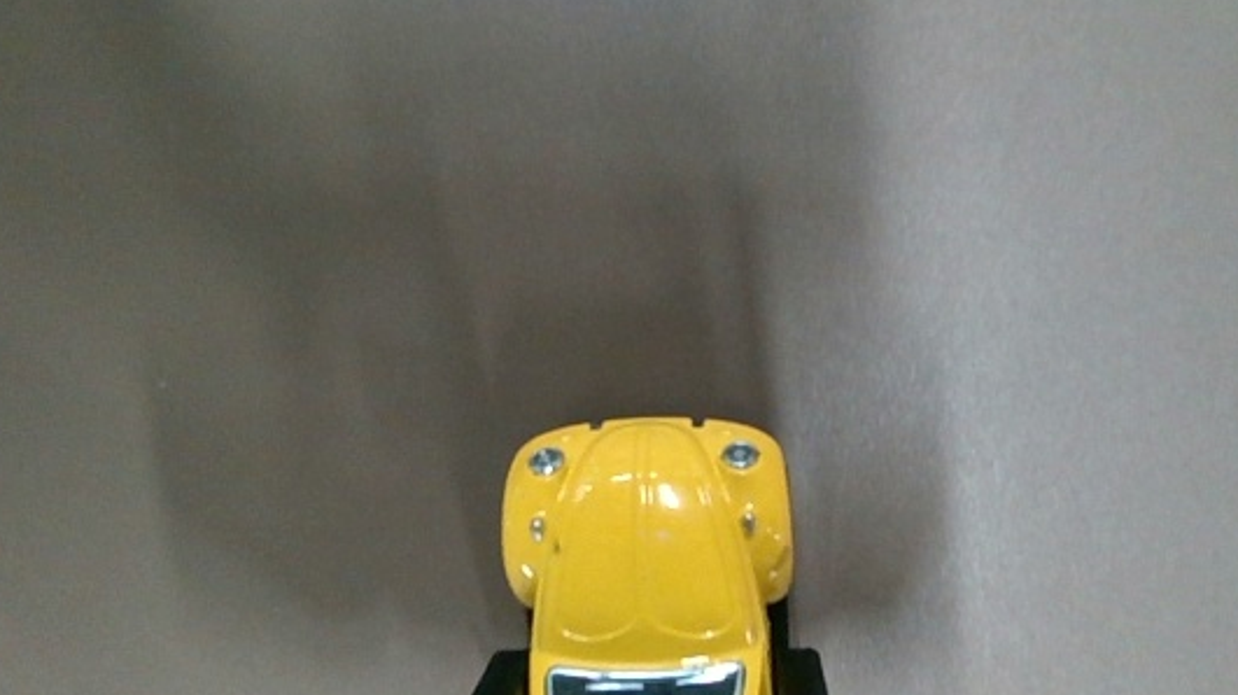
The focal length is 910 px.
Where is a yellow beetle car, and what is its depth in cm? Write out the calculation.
Pixel: (646, 523)
Endpoints: (530, 668), (770, 668)
Apparent span = 770 - 530 = 240 px
True span: about 3.3 cm
Distance = focal length * true span / apparent span = 910 * 3.3 / 240 = 12.5 cm
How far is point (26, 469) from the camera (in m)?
0.157
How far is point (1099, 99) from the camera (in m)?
0.147
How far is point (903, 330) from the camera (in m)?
0.153
